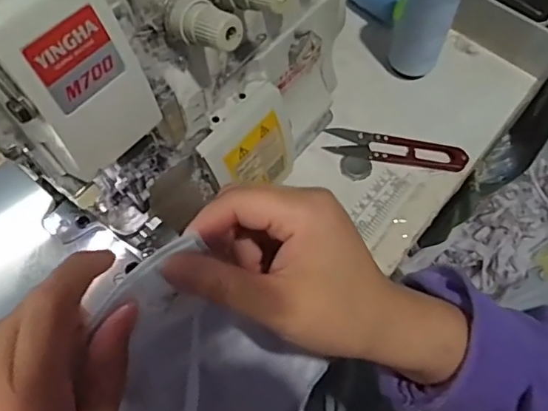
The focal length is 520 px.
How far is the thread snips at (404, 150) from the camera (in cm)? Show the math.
Edges: (324, 132), (466, 153)
True size ≈ 12.2 cm
Size in the image = √((466 − 324)² + (153 − 132)²) = 144 px
Depth = focal length × true size / size in the image = 520 × 12.2 / 144 = 44.1 cm
